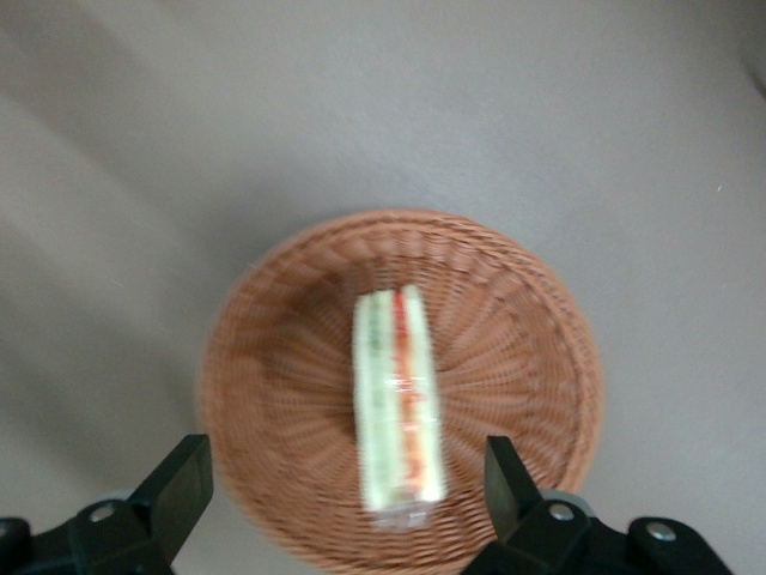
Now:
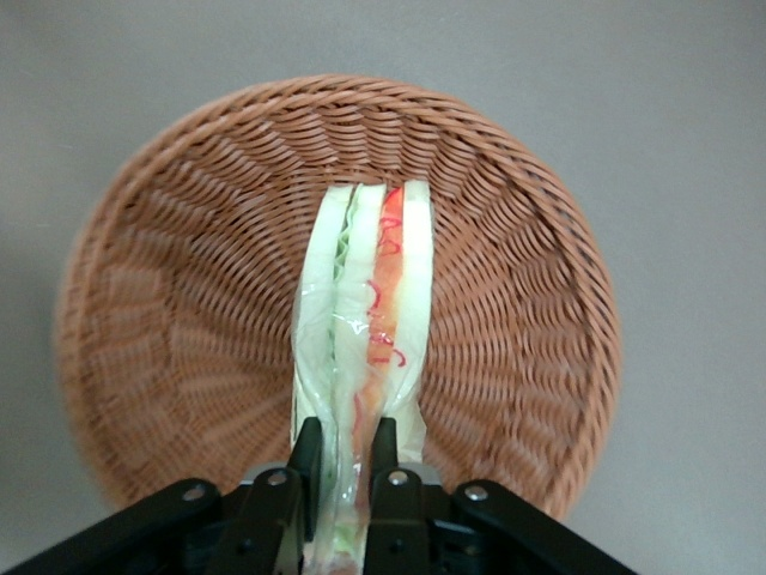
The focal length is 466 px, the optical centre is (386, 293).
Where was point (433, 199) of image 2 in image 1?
[449, 274]
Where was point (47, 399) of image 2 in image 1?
hidden
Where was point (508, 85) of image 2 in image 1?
[494, 178]
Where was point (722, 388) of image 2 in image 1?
[687, 378]
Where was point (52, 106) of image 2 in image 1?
[160, 243]
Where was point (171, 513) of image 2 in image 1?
on the gripper
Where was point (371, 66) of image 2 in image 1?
[389, 179]
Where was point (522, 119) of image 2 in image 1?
[508, 201]
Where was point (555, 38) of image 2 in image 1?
[526, 138]
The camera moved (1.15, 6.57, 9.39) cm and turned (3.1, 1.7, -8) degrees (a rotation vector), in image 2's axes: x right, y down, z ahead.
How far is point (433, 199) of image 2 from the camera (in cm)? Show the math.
Same point in image 1: (449, 274)
Lens distortion: small
Corrected for the turn = (449, 274) rotated by (-3.1, -1.7, 8) degrees = (435, 307)
Shift in y = 307 − 199 = 108 px
Pixels from centre = 307 − 293 = 14 px
Depth = (focal length × move down − pixels from centre × move ahead) / shift = (466 × 6.57 − 14 × 9.39) / 108 = (3061.62 − 131.46) / 108 = 2930.16 / 108 = 27.1 cm
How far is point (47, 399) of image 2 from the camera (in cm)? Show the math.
Same point in image 1: hidden, so can't triangulate
Depth by eye ≈ 29.6 cm
